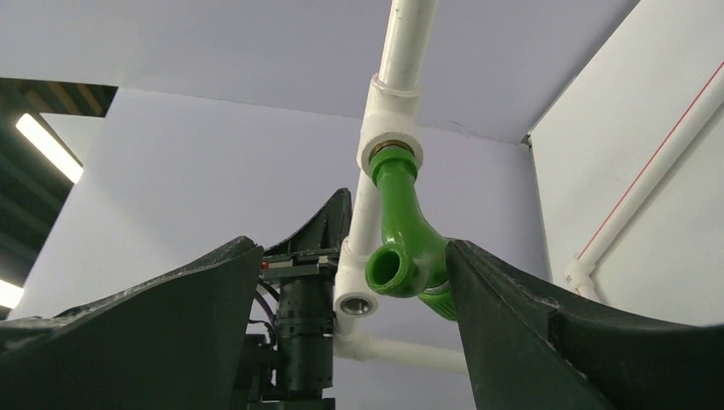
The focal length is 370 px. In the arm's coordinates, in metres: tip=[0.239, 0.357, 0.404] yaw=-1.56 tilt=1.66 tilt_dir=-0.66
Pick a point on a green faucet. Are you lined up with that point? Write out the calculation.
Green faucet: pixel (405, 273)
Spot straight below the gripper: (394, 254)
Gap right in the image ≈ -0.003 m
Gap up in the image ≈ -0.014 m
Image right, in the arm's axes = (cos(yaw), sin(yaw)) = (cos(-1.56), sin(-1.56)) = (0.011, -1.000)
Image up, in the arm's axes = (-sin(yaw), cos(yaw)) = (1.000, 0.011)
Move = gap right * image right + gap up * image up = -0.003 * (0.011, -1.000) + (-0.014) * (1.000, 0.011) = (-0.014, 0.003) m
Target = tip + move = (0.239, 0.357) + (-0.014, 0.003) = (0.225, 0.360) m
Distance to move = sqrt((-0.014)^2 + 0.003^2) = 0.014 m
Lined up (within 0.02 m)? 0.014 < 0.02, so yes
